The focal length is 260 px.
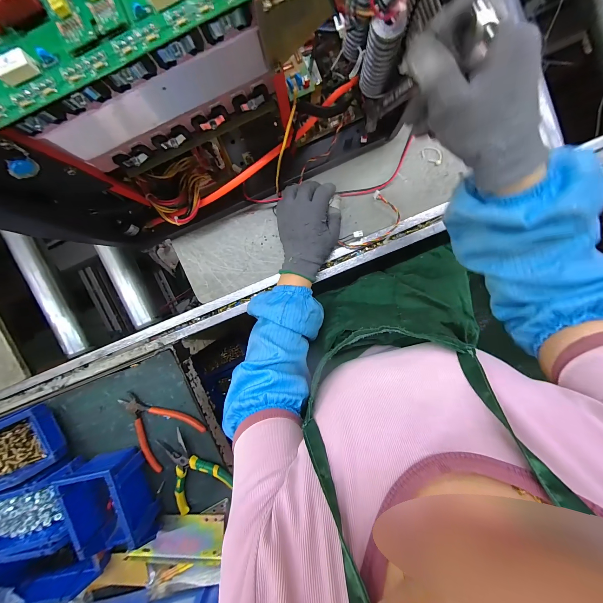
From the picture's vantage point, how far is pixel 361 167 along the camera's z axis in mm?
423

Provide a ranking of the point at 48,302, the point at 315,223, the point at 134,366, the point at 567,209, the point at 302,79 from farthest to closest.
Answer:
the point at 48,302, the point at 134,366, the point at 315,223, the point at 302,79, the point at 567,209

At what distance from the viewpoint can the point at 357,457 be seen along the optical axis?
20.5 centimetres

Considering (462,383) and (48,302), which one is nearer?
(462,383)

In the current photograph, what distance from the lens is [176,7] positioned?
0.167 metres

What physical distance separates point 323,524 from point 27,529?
0.551m

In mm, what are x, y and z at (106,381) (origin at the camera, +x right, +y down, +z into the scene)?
(-338, 139, 445)

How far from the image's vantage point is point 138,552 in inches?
17.58

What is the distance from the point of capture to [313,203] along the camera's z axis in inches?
14.40

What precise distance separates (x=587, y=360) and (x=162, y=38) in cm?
41.1

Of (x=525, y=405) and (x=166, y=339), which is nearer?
(x=525, y=405)

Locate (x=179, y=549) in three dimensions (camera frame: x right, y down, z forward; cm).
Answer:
(-22.3, 45.3, 46.7)

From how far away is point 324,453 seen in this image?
8.50 inches

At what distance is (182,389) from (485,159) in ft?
1.631

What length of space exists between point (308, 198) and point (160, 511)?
578 millimetres

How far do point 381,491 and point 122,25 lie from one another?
360 millimetres

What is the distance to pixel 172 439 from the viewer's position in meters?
0.450

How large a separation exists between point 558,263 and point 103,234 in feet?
1.751

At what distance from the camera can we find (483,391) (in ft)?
0.689

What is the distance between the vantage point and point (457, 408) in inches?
8.37

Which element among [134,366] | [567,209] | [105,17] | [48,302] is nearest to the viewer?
[105,17]

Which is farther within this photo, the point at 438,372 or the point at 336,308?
the point at 336,308

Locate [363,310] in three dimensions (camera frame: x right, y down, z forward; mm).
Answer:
(110, 15, 456)
